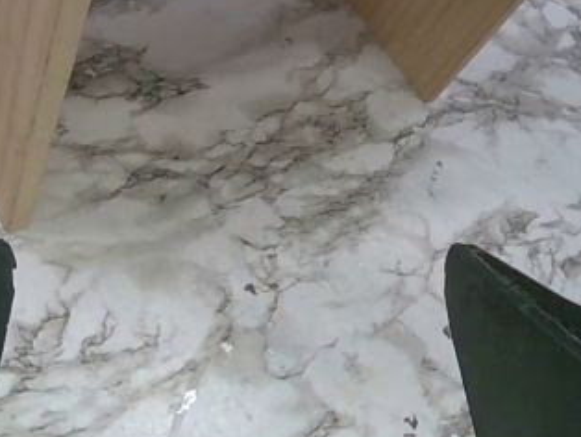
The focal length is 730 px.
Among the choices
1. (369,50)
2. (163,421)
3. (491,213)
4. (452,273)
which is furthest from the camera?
(369,50)

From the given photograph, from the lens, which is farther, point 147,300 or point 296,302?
point 296,302

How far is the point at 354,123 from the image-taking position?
0.606 m

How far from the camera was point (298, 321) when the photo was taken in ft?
1.609

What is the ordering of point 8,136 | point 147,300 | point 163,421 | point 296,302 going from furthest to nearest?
point 296,302
point 147,300
point 163,421
point 8,136

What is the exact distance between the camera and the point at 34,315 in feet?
1.370

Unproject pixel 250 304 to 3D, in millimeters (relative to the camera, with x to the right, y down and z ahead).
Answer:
(-27, 56, 481)

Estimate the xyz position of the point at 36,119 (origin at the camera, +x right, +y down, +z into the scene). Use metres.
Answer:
(-0.124, -0.048, 0.345)

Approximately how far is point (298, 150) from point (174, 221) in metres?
0.127

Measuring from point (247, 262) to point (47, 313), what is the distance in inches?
5.40

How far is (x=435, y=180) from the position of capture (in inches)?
24.12

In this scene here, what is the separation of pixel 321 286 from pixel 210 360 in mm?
101

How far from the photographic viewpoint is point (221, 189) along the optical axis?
51.7cm

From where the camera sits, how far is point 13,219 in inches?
16.66

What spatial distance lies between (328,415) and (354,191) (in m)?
0.179

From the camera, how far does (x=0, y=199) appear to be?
0.421 m

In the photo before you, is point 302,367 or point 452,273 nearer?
point 452,273

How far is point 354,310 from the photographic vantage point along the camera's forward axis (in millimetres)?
513

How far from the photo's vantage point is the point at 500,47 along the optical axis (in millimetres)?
756

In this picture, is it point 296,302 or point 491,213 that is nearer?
point 296,302

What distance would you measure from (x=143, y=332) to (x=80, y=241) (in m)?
0.070

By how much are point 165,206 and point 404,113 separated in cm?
25.1

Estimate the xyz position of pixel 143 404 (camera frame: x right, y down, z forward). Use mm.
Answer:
(-85, 106, 420)
